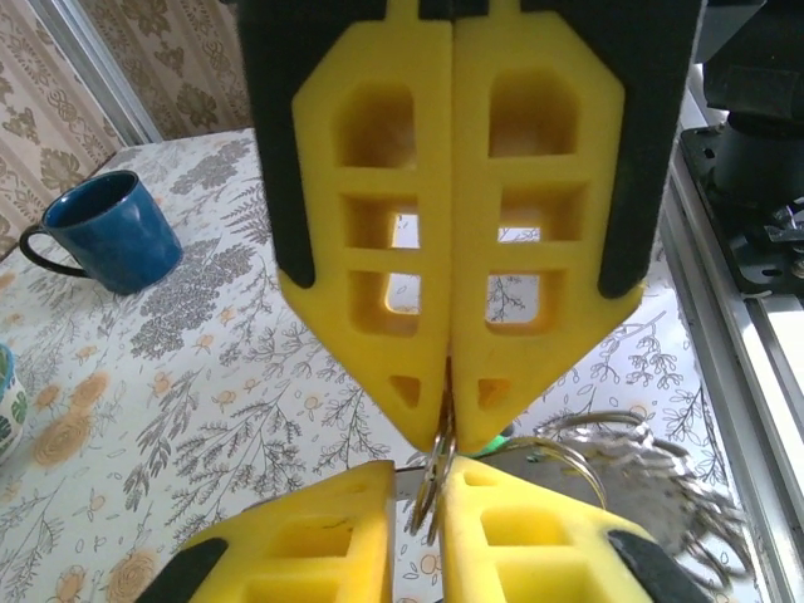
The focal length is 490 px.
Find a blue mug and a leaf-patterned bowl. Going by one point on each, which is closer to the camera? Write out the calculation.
Blue mug: at (107, 220), depth ≈ 40.9 cm
Leaf-patterned bowl: at (13, 401), depth ≈ 33.6 cm
Comparison: 33.6 < 40.9
Closer to the camera: leaf-patterned bowl
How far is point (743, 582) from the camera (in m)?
0.210
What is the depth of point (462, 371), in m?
0.072
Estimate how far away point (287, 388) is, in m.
0.343
